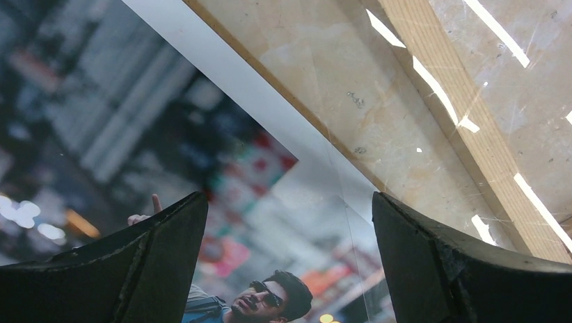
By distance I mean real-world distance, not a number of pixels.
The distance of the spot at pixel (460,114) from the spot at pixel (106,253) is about 15.1 centimeters.
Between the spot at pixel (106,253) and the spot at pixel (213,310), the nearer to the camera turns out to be the spot at pixel (106,253).
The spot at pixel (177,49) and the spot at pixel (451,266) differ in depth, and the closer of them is the spot at pixel (451,266).
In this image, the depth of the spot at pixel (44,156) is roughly 14.7 centimeters.
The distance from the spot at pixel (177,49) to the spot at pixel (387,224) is 11.6 centimeters.
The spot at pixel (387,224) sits 12.6 centimeters from the camera.
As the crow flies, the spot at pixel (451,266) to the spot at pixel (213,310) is 15.5 centimeters.
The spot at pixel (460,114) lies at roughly 14.2 centimeters from the camera.
